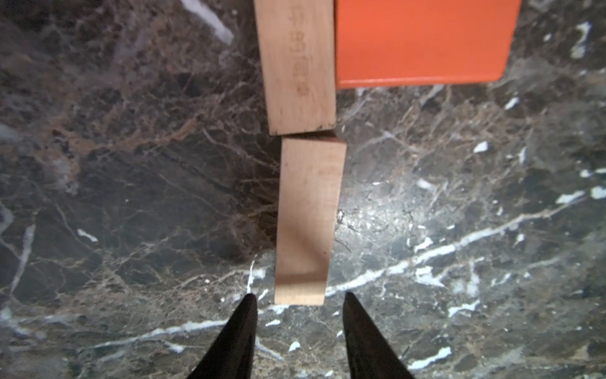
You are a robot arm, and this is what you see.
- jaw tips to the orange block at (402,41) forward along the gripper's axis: 2.2 centimeters
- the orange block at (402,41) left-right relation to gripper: right
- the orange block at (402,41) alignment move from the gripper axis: 3.5 centimeters right; 9.6 centimeters up
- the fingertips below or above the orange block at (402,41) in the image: below
